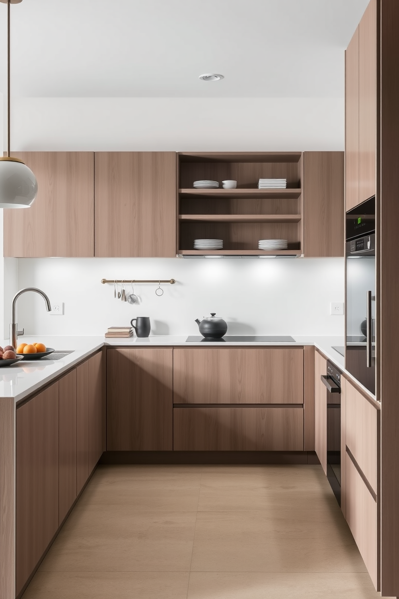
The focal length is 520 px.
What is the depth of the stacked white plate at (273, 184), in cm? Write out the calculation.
Endpoints: (257, 184), (286, 184)
Physical size ~ 20.7 cm
Size in the image = 286 - 257 = 29 px
Depth = focal length * physical size / size in the image = 520 * 20.7 / 29 = 371.2 cm
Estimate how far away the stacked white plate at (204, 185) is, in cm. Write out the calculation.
Endpoints: (192, 184), (219, 184)
Physical size ~ 18.9 cm
Size in the image = 219 - 192 = 27 px
Depth = focal length * physical size / size in the image = 520 * 18.9 / 27 = 364.0 cm
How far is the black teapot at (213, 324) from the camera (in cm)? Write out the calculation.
Endpoints: (199, 332), (226, 322)
Physical size ~ 20.4 cm
Size in the image = sqrt((226 - 199)**2 + (332 - 322)**2) = 29 px
Depth = focal length * physical size / size in the image = 520 * 20.4 / 29 = 365.8 cm
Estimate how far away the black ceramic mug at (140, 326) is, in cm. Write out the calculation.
Endpoints: (140, 316), (140, 337)
Physical size ~ 15.7 cm
Size in the image = 337 - 316 = 21 px
Depth = focal length * physical size / size in the image = 520 * 15.7 / 21 = 388.8 cm
